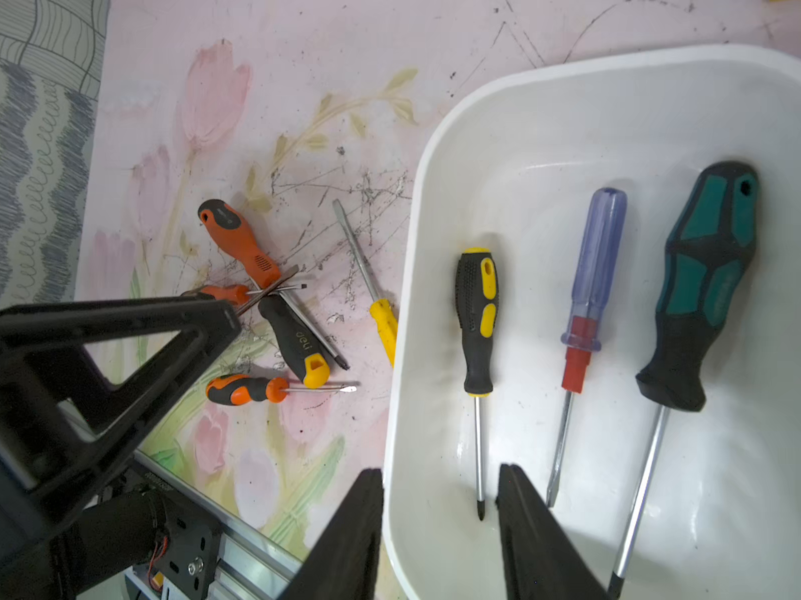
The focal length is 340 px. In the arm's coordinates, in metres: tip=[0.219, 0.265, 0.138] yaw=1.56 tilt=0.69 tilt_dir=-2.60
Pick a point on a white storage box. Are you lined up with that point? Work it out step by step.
White storage box: at (636, 58)
Spot straight below the gripper: (519, 403)
Offset right in the image ~ 0.062 m
Offset up in the image ~ 0.143 m
Image right, in the arm's axes = (cos(yaw), sin(yaw)) = (cos(1.56), sin(1.56)) = (0.011, 1.000)
Image up, in the arm's axes = (-sin(yaw), cos(yaw)) = (-1.000, 0.011)
Move = offset right * image right + offset up * image up = 0.062 * (0.011, 1.000) + 0.143 * (-1.000, 0.011) = (-0.142, 0.064) m
Target = tip + move = (0.219, 0.265) + (-0.142, 0.064) = (0.077, 0.329) m
Length of the move = sqrt((-0.142)**2 + 0.064**2) = 0.156 m
Lined up (within 0.02 m)? 0.156 >= 0.02, so no
